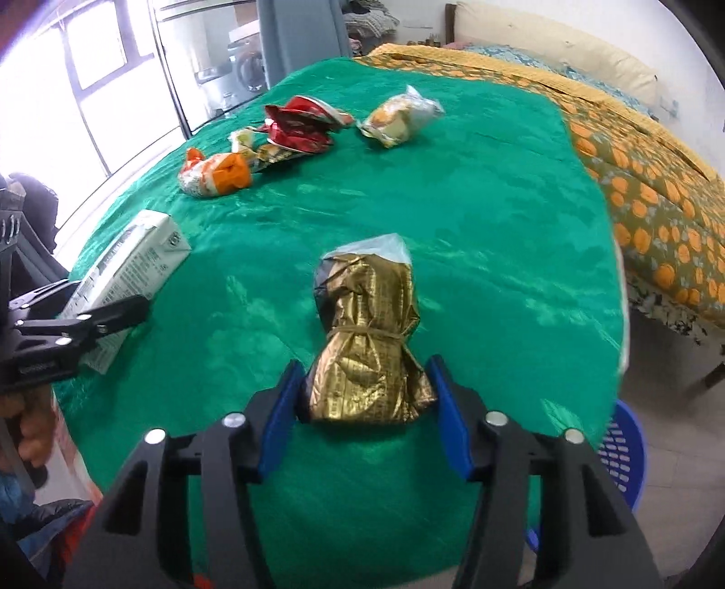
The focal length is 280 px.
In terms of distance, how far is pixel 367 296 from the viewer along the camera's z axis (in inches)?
4.43

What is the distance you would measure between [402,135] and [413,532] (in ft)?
1.035

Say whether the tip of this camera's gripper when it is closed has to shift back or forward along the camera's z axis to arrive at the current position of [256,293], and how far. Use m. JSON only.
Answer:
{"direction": "forward", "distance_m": 0.025}

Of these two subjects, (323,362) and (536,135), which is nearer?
(323,362)

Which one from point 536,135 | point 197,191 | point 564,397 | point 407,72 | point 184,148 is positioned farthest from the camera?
point 407,72

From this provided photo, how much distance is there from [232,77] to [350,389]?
301.1 centimetres

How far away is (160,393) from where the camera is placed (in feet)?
0.394

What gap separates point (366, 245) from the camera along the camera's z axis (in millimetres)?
127

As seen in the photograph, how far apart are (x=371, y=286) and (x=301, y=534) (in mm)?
110

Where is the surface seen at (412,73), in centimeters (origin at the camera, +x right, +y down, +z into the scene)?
(13.0, -59.3, 54.3)

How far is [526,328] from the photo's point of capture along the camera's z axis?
0.126 m

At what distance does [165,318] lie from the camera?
150mm

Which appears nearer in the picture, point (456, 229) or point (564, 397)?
point (564, 397)

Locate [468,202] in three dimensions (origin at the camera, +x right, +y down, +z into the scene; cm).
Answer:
(8.1, -7.4, 19.3)

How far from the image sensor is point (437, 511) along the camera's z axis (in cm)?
8.4

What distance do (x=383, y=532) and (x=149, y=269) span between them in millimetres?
204

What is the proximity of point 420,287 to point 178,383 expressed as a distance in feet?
0.473

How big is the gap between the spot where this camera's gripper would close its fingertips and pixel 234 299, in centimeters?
8.8

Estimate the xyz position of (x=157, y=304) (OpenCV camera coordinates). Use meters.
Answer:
(-0.145, 0.003, 0.157)

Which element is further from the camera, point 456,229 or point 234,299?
point 456,229

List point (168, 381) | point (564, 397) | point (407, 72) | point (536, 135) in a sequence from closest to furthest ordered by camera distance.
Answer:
point (564, 397) → point (168, 381) → point (536, 135) → point (407, 72)

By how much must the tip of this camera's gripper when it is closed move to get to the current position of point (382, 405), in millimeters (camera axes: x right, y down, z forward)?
(6, 2, -34)

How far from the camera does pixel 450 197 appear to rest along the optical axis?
0.650 ft

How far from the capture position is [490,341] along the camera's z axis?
0.409ft

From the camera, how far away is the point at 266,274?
162 mm

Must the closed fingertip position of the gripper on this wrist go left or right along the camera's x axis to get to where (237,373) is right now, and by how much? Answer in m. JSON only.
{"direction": "left", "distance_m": 0.063}

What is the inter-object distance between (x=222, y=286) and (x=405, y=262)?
11.4 centimetres
